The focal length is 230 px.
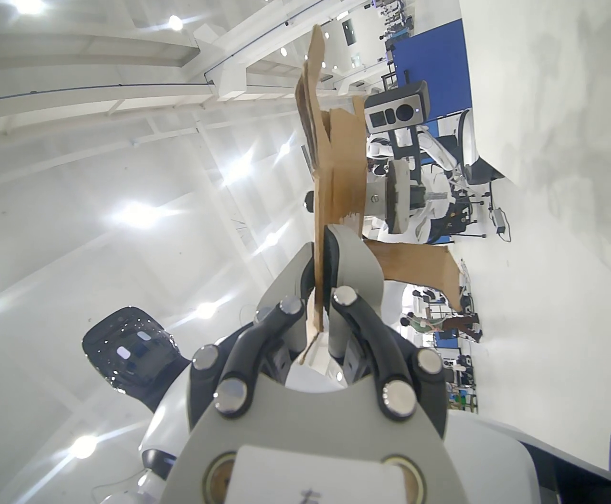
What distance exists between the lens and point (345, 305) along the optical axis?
0.272 ft

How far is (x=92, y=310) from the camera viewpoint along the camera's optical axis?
3178mm

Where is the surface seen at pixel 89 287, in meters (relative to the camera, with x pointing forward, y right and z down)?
(3.174, -3.294, 0.655)

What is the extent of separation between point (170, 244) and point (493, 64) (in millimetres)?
4810

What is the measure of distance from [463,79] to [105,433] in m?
5.780

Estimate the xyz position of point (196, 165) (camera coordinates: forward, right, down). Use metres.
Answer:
(4.620, -2.367, -1.603)

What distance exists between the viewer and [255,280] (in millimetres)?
5691

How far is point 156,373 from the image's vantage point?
0.506 m

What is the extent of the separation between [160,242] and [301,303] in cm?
479.4

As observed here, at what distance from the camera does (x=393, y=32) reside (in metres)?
5.226

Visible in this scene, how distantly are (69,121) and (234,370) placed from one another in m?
4.818

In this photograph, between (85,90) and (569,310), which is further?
(85,90)

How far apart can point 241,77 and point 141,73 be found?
2042 mm

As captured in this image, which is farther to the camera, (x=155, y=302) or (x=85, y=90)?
(x=155, y=302)

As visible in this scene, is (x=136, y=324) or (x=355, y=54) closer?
(x=136, y=324)

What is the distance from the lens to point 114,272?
3.440 meters

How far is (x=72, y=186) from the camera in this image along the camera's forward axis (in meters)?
3.034

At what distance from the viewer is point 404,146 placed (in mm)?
281

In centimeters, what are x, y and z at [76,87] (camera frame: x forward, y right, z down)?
(288.0, -335.5, -221.2)

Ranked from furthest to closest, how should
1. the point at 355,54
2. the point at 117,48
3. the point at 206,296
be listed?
1. the point at 355,54
2. the point at 206,296
3. the point at 117,48

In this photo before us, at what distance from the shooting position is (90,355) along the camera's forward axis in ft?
1.563

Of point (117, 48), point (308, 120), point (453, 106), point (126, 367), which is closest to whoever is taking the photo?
point (308, 120)

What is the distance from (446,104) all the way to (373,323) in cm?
145.3
